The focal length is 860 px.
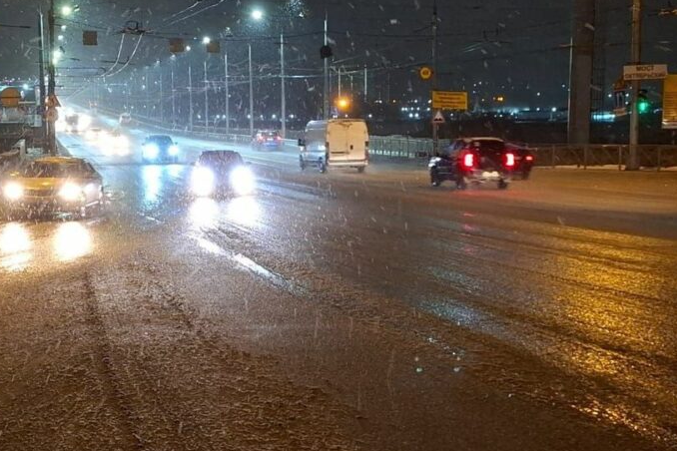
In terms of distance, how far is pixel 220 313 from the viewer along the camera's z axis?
892cm

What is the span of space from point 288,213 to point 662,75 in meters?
21.0

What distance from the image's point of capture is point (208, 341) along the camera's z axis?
774cm

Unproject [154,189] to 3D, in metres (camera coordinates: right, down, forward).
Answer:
(-6.41, -1.27, 29.90)

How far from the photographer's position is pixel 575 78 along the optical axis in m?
46.5

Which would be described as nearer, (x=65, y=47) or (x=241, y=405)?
(x=241, y=405)

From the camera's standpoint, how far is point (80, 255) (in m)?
13.6

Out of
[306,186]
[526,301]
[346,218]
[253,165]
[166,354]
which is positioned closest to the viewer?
[166,354]

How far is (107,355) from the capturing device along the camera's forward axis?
7.27 metres

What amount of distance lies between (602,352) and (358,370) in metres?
2.11

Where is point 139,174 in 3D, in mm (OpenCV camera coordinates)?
(-9319, -2405, 40202)

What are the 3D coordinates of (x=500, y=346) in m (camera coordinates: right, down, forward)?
(1.40, 1.05, 7.45)

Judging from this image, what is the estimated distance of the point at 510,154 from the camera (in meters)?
30.4

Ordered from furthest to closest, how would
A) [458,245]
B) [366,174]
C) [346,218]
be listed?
[366,174] > [346,218] > [458,245]

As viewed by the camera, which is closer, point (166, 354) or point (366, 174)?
point (166, 354)

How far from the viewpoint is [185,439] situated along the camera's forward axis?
523cm

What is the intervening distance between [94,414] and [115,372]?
1.03 m

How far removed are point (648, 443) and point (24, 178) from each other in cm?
1813

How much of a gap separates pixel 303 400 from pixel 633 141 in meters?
36.2

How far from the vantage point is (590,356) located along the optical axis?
7.11m

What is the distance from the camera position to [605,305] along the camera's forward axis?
926 cm

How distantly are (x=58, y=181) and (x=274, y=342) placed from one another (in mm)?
13968
